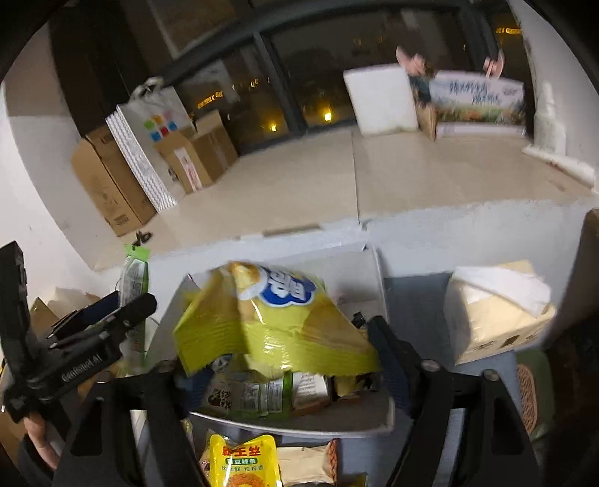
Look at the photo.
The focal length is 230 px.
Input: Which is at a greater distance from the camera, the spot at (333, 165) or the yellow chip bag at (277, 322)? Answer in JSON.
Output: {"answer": "spot at (333, 165)"}
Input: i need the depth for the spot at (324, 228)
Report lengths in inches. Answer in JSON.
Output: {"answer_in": 11.9}
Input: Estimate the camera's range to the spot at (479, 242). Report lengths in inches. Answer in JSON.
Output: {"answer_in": 10.0}
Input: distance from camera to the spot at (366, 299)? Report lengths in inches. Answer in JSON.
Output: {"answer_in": 12.8}
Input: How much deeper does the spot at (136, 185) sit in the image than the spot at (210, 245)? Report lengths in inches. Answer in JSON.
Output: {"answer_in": 9.2}
